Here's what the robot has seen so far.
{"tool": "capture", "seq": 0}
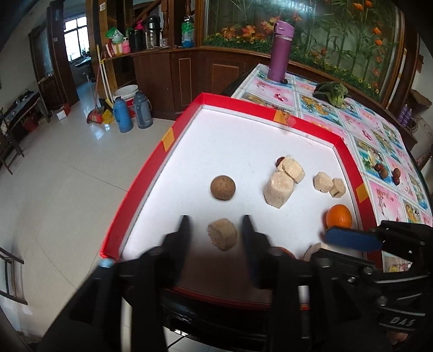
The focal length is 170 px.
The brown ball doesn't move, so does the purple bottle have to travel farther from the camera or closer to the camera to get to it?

Closer

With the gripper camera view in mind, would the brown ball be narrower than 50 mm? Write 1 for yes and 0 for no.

1

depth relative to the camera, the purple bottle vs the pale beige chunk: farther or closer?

Farther

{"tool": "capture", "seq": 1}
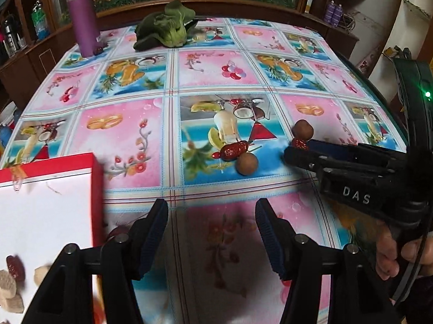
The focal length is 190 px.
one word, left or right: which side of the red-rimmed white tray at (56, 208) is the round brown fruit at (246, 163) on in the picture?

Right

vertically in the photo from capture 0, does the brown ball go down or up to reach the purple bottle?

Up

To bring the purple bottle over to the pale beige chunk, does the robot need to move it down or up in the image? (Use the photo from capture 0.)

Down

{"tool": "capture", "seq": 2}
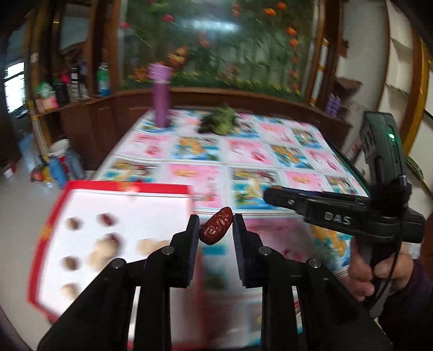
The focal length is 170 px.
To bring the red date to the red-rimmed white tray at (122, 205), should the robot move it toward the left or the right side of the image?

Left

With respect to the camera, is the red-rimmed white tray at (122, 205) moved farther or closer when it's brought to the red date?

Closer

